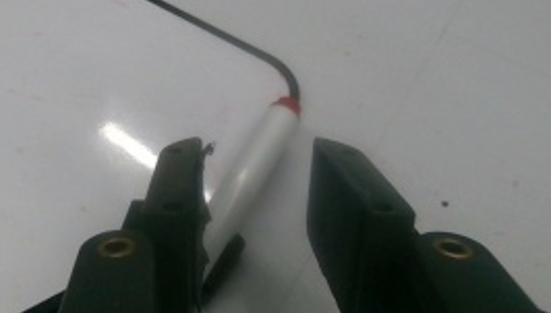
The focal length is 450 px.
(1) So is pixel (454, 5) further from the camera than 0.3 meters, would you say?
Solution: No
(2) I'd like to know the distance between the marker at (253, 164) and pixel (235, 216). Roughly is fine.
Solution: 0.02 meters
(3) Between the marker at (253, 164) and pixel (94, 255), which is further from where the shot was taken?
Solution: The marker at (253, 164)
(4) Estimate the distance between the camera and pixel (235, 216). Roughly is fine.
Solution: 0.13 meters
(5) How far is pixel (77, 231) from where the picture was taken? Roughly is fine.
Solution: 0.12 meters
(6) Please tell me the depth of pixel (390, 69) as seen from the camera. Roughly is fine.
Solution: 0.17 meters
